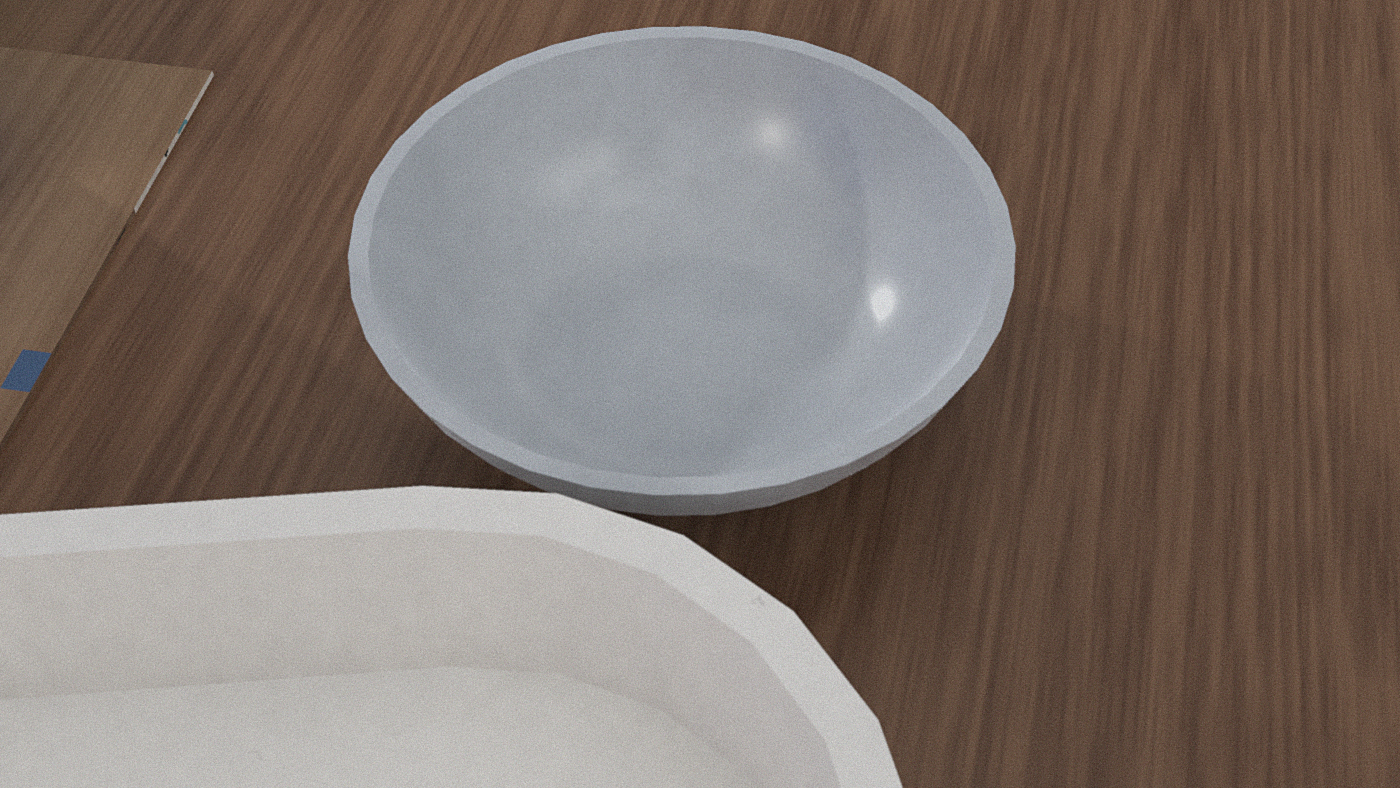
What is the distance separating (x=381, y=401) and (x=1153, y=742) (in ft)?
0.432

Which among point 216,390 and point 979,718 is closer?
point 979,718

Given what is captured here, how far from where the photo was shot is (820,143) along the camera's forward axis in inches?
11.31

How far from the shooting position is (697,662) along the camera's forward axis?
213 mm

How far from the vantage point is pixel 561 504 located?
21.2 centimetres

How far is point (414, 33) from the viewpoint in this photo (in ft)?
1.103

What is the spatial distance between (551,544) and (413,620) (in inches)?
1.11

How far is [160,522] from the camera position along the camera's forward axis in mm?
210

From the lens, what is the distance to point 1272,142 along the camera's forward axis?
12.39 inches

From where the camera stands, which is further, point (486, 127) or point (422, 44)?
point (422, 44)

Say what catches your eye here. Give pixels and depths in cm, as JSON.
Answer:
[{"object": "bowl", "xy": [682, 267], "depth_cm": 28.7}]

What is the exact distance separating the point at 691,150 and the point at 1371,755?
0.147 m

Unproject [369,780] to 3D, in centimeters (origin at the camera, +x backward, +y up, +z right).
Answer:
(-22.4, -5.2, -4.5)

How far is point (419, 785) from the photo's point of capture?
0.223 metres

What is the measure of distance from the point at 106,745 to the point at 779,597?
97mm

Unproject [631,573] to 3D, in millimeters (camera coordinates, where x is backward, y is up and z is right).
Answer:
(-207, -22, -9)

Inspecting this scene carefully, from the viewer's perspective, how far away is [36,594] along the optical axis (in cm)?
21.4

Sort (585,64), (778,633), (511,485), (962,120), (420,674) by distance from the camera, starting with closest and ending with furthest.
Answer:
(778,633) → (420,674) → (511,485) → (585,64) → (962,120)
